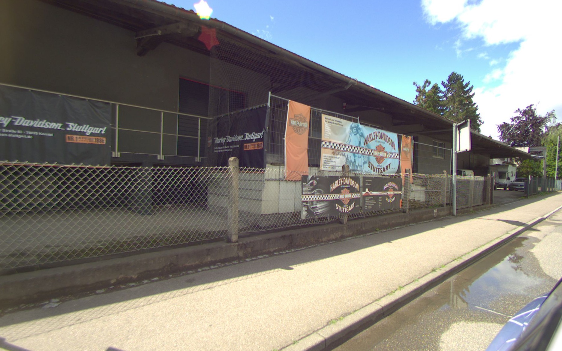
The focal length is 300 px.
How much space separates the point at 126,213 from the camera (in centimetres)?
728

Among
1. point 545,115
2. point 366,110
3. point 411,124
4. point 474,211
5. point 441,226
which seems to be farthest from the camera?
point 545,115

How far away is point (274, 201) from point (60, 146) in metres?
4.46

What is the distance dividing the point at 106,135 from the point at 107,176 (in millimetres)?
1060

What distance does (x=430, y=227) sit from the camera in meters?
8.08

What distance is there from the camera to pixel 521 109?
6419 centimetres

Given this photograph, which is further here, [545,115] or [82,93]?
[545,115]

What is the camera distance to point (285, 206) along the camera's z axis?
6778 mm

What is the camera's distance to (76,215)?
22.1 feet

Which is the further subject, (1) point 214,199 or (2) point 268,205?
(1) point 214,199

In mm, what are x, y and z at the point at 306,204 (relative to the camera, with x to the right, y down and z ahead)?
(482, 515, 5553)

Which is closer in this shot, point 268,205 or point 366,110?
point 268,205

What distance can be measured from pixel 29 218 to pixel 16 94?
95.7 inches

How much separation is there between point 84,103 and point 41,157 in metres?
1.32

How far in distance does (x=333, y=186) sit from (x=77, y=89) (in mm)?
6794

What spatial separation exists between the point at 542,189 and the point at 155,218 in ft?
107

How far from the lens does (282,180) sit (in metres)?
6.73

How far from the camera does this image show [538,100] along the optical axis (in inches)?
2436

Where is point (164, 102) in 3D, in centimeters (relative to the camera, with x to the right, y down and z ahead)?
(-353, -213, 902)

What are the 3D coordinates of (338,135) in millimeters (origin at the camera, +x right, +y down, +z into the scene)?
(1554, -1053, 8043)

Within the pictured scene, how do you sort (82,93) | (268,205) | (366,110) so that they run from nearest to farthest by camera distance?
(268,205), (82,93), (366,110)

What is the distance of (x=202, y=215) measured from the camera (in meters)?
7.36

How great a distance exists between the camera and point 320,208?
5830 mm
